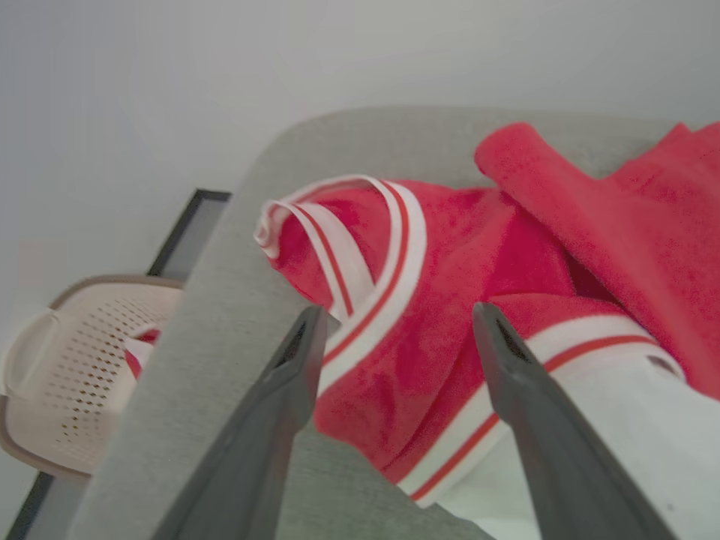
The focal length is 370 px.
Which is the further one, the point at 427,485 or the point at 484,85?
the point at 484,85

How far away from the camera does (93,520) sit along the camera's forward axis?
21.7 cm

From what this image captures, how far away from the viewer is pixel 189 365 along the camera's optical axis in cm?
24.5

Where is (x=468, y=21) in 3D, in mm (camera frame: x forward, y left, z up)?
(368, -112, 260)

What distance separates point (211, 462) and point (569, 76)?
0.48 m

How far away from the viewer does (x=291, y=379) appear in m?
0.09

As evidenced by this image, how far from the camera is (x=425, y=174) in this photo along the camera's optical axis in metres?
0.28

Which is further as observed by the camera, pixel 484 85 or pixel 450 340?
pixel 484 85

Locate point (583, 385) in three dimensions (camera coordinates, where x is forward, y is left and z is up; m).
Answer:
(0.114, -0.072, -0.038)

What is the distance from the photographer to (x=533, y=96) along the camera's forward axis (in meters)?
0.41

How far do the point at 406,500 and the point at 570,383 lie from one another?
104 mm

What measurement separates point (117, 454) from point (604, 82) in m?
0.54

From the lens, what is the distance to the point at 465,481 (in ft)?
0.49

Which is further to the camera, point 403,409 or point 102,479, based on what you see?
point 102,479

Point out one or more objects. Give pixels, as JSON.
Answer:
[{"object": "beige perforated laundry basket", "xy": [72, 360]}, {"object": "garment", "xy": [597, 247]}]

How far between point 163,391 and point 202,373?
0.090 ft

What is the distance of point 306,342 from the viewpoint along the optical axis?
9.5 cm

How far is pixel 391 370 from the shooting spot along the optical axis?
16.0 centimetres
